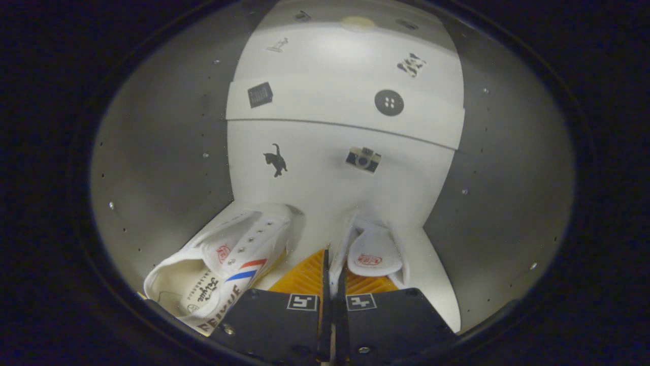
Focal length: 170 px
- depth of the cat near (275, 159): 0.23 meters.
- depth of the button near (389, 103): 0.18 meters.
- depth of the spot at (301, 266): 0.11 meters.
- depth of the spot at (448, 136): 0.18 meters.
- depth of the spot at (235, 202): 0.27 meters.
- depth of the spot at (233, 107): 0.19 meters.
